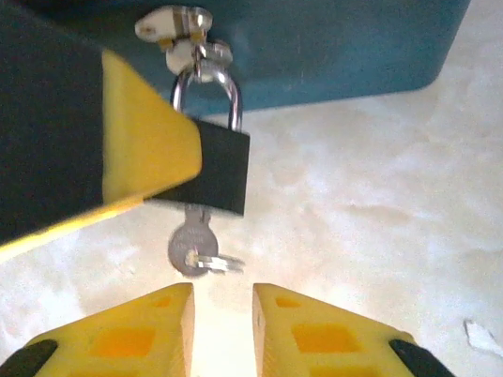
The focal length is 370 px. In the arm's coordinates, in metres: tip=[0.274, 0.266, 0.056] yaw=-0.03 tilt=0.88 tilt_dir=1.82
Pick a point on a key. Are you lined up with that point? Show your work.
Key: at (192, 245)
Spot straight below the gripper: (262, 304)
Error right in the picture ~ -0.012 m
Error up in the picture ~ 0.017 m
Picture right, in the arm's axes = (cos(yaw), sin(yaw)) = (cos(-0.03), sin(-0.03)) = (1.000, -0.030)
Picture up, in the arm's axes = (-sin(yaw), cos(yaw)) = (0.030, 1.000)
Move = error right * picture right + error up * picture up = -0.012 * (1.000, -0.030) + 0.017 * (0.030, 1.000) = (-0.011, 0.017) m
Target = tip + move = (0.274, 0.266) + (-0.011, 0.017) = (0.263, 0.283) m
Length of the move = sqrt((-0.011)**2 + 0.017**2) = 0.02025 m
Lined up (within 0.02 m)? 0.02025 >= 0.02, so no
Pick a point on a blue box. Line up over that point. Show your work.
Blue box: at (343, 27)
Spot straight below the gripper: (262, 304)
Error right in the picture ~ 0.039 m
Error up in the picture ~ 0.074 m
Picture right, in the arm's axes = (cos(yaw), sin(yaw)) = (cos(-0.03), sin(-0.03)) = (1.000, -0.030)
Picture up, in the arm's axes = (-sin(yaw), cos(yaw)) = (0.030, 1.000)
Move = error right * picture right + error up * picture up = 0.039 * (1.000, -0.030) + 0.074 * (0.030, 1.000) = (0.041, 0.073) m
Target = tip + move = (0.274, 0.266) + (0.041, 0.073) = (0.315, 0.339) m
Length of the move = sqrt(0.041**2 + 0.073**2) = 0.084 m
Already lined up (within 0.02 m)? 0.084 >= 0.02, so no
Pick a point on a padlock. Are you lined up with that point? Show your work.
Padlock: at (223, 169)
Spot straight below the gripper: (262, 304)
Error right in the picture ~ -0.001 m
Error up in the picture ~ 0.038 m
Picture right, in the arm's axes = (cos(yaw), sin(yaw)) = (cos(-0.03), sin(-0.03)) = (1.000, -0.030)
Picture up, in the arm's axes = (-sin(yaw), cos(yaw)) = (0.030, 1.000)
Move = error right * picture right + error up * picture up = -0.001 * (1.000, -0.030) + 0.038 * (0.030, 1.000) = (0.000, 0.038) m
Target = tip + move = (0.274, 0.266) + (0.000, 0.038) = (0.274, 0.304) m
Length of the move = sqrt(0.000**2 + 0.038**2) = 0.038 m
Lined up (within 0.02 m)? 0.038 >= 0.02, so no
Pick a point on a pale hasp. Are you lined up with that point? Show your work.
Pale hasp: at (173, 24)
Spot straight below the gripper: (262, 304)
Error right in the picture ~ -0.008 m
Error up in the picture ~ 0.075 m
Picture right, in the arm's axes = (cos(yaw), sin(yaw)) = (cos(-0.03), sin(-0.03)) = (1.000, -0.030)
Picture up, in the arm's axes = (-sin(yaw), cos(yaw)) = (0.030, 1.000)
Move = error right * picture right + error up * picture up = -0.008 * (1.000, -0.030) + 0.075 * (0.030, 1.000) = (-0.006, 0.075) m
Target = tip + move = (0.274, 0.266) + (-0.006, 0.075) = (0.268, 0.341) m
Length of the move = sqrt((-0.006)**2 + 0.075**2) = 0.075 m
Lined up (within 0.02 m)? 0.075 >= 0.02, so no
